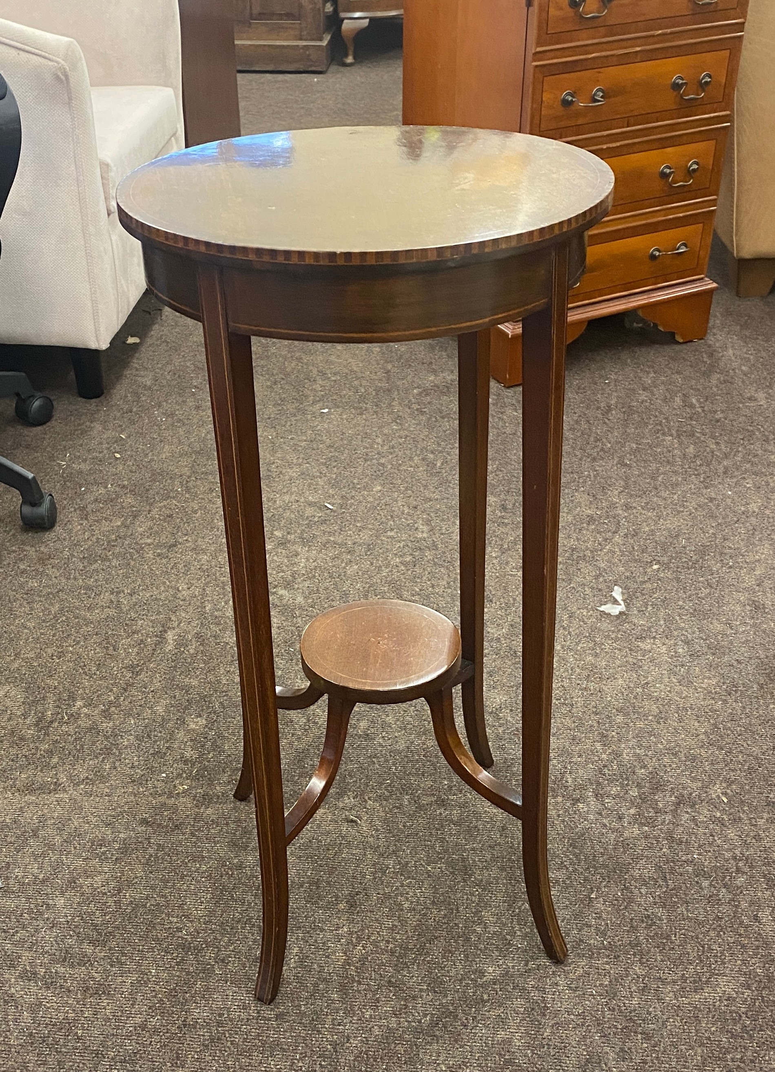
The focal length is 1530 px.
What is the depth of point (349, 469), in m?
2.633
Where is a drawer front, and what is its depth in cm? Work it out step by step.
Position in the image: (634, 89)
Endpoints: (541, 106), (726, 74)
Size in pixels = √((726 − 541)² + (106 − 74)²) = 188 px
True size ≈ 32.8 cm
Distance = focal length × true size / size in pixels = 1530 × 32.8 / 188 = 266.9 cm
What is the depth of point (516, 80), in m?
2.585
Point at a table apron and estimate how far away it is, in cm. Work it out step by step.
Position in the image: (366, 296)
Endpoints: (156, 296), (581, 273)
Size in pixels = √((581 − 156)² + (296 − 273)²) = 426 px
True size ≈ 36.5 cm
Distance = focal length × true size / size in pixels = 1530 × 36.5 / 426 = 131.1 cm
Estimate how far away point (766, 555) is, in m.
2.363
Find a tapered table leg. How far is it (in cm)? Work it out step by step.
Position in the image: (248, 603)
Endpoints: (210, 265), (275, 994)
Size in pixels = √((275 − 210)² + (994 − 265)²) = 732 px
True size ≈ 70.1 cm
Distance = focal length × true size / size in pixels = 1530 × 70.1 / 732 = 146.5 cm
